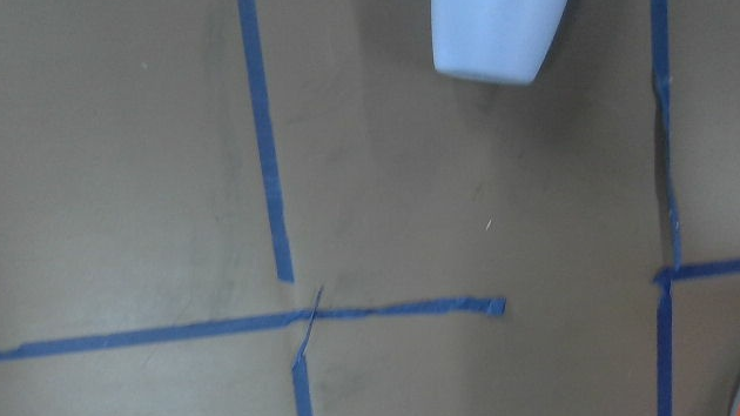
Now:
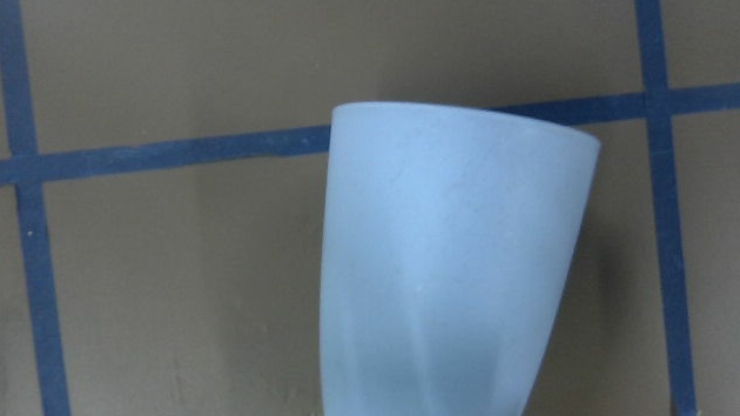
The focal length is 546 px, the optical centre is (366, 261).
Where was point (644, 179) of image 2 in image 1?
out of view
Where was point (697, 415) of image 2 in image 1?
[669, 80]
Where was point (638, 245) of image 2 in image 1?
out of view
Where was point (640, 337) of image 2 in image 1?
[635, 24]
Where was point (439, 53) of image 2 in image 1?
out of view
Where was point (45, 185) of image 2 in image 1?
out of view
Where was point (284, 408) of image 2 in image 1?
[400, 67]
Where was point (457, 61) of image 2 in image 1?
out of view
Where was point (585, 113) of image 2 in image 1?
out of view
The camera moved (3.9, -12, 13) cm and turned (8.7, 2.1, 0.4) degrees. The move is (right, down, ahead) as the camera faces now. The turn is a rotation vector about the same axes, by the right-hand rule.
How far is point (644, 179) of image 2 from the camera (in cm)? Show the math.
Same point in image 1: out of view, so can't triangulate
Depth ≈ 21.0 cm
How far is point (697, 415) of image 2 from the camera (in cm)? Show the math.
Same point in image 1: (669, 80)
Lens distortion: small
Corrected for the turn = (669, 80) rotated by (-8.7, -2.1, -0.4) degrees = (632, 169)
Parallax in y = 169 − 415 = -246 px
Pixels from centre = 169 − 261 = -92 px
Depth = (focal length × move down − pixels from centre × move ahead) ÷ parallax = (546 × (-12) − (-92) × 13) ÷ (-246) = (-6552 − (-1196)) ÷ (-246) = -5356 ÷ (-246) = 21.8 cm
